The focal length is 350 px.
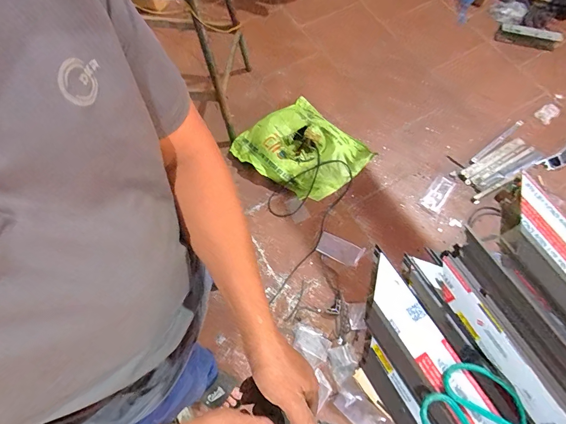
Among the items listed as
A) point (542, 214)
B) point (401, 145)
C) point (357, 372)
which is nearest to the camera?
point (542, 214)

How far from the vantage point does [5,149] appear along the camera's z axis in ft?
0.650

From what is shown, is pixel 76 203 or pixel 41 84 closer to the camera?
pixel 41 84

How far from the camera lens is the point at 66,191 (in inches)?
9.47

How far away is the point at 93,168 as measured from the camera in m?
0.256

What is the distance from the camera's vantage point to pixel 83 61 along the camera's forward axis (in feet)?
0.727

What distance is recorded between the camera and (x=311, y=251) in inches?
54.19

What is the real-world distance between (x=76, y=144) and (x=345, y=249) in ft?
3.997

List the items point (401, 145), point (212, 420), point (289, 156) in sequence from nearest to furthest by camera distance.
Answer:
point (212, 420) < point (289, 156) < point (401, 145)

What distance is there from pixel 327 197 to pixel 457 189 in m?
0.563

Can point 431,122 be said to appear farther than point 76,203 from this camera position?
Yes

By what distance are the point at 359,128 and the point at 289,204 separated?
510 mm

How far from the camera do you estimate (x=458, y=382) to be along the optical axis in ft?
1.193

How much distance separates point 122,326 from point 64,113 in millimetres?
173

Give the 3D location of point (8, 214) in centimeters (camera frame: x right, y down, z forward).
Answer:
(-16.4, 0.1, 20.8)

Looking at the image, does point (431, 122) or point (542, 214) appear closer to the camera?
point (542, 214)

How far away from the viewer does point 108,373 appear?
0.962ft

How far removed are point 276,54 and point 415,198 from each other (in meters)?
1.009

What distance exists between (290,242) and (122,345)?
1105 millimetres

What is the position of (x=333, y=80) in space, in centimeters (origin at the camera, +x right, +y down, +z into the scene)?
(24.6, -63.9, 168.6)

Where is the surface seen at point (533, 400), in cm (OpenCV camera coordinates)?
(25.2, 19.0, 35.0)

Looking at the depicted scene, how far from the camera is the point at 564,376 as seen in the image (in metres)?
0.349

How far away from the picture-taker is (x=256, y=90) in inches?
66.92
